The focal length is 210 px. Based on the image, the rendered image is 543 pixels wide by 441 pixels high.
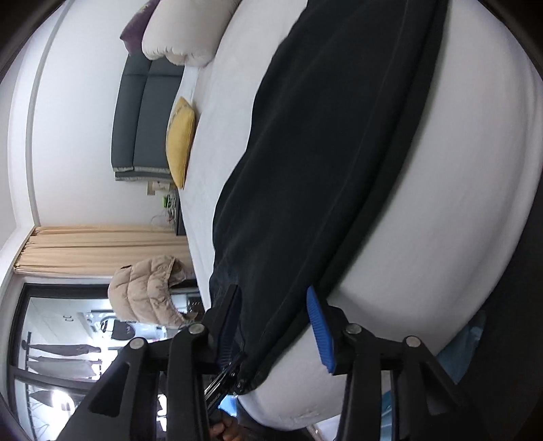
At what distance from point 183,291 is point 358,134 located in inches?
67.31

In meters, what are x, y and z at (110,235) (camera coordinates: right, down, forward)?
(-1.721, -0.002, 1.737)

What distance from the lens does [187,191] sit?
0.872 m

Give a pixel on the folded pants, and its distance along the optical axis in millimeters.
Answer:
(322, 153), 152 millimeters

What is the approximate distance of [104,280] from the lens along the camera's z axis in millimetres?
1426

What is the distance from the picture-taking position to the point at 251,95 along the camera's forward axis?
28.7 centimetres

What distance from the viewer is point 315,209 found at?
0.530 ft

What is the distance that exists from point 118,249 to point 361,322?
220.2 cm

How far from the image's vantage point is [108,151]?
1.479m

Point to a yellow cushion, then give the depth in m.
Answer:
(180, 139), 0.870 m

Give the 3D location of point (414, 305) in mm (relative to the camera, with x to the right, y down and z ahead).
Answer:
(85, 41, 97)

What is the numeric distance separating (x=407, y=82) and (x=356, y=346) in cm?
14.2

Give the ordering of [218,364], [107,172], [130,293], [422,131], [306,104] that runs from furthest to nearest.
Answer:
[107,172]
[130,293]
[306,104]
[422,131]
[218,364]

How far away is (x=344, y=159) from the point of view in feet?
0.445

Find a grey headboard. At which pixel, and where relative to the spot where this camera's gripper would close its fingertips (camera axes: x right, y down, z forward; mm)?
[143, 102], offset (-1174, -1259, 1210)

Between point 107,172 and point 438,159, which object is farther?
point 107,172

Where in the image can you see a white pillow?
[190, 34]

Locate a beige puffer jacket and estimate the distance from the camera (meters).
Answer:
(146, 292), 1.235 meters

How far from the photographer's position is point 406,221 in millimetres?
104

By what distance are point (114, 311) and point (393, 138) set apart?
1.726 m

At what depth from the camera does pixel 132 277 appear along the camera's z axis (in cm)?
128.9

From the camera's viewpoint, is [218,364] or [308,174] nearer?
[218,364]
